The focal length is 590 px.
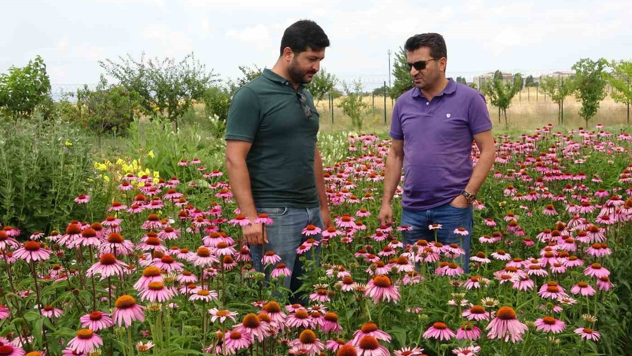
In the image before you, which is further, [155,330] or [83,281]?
[83,281]

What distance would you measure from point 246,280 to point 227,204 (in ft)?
7.38

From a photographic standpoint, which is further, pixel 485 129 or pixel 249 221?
pixel 485 129

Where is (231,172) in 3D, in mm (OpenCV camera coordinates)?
(-465, -29, 3243)

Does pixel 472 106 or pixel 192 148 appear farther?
pixel 192 148

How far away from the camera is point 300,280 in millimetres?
3714

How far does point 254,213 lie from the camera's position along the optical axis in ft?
10.6

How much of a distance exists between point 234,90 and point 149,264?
65.2 ft

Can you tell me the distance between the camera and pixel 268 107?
3304mm

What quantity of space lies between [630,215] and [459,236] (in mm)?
1392

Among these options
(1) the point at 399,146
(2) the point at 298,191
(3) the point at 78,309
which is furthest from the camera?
(1) the point at 399,146

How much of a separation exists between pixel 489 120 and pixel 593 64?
95.7 feet

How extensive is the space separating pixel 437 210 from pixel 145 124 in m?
11.0

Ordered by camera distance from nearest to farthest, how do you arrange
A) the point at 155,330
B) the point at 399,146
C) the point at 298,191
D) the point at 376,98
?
1. the point at 155,330
2. the point at 298,191
3. the point at 399,146
4. the point at 376,98

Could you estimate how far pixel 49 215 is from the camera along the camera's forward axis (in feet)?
18.7

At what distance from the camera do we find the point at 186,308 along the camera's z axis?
2900 mm

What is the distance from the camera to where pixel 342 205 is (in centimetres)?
552

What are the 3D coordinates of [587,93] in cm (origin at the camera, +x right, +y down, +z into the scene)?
(1333, -413, 2885)

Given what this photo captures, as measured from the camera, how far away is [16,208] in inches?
225

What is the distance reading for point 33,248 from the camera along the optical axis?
2748 mm

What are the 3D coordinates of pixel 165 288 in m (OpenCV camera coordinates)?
(-0.56, 0.41, 2.21)

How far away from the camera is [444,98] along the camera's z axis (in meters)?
3.85

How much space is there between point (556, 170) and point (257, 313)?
4.48 m
